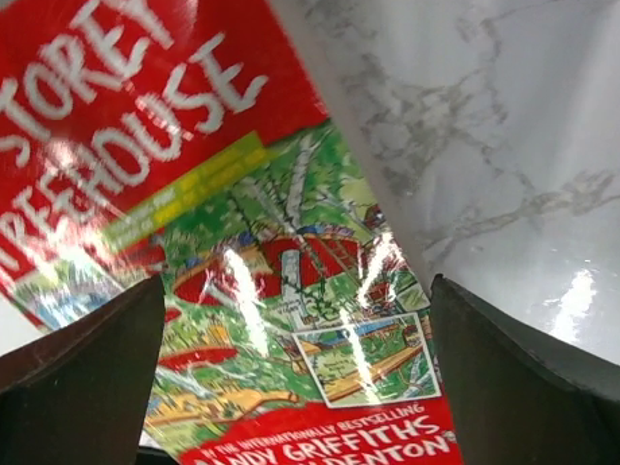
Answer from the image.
> aim check on the Treehouse book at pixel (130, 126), tolerance 1 inch
no
> Approach-axis distance from fingertips to the Treehouse book, please. Report lengths in inches.
0.7 inches
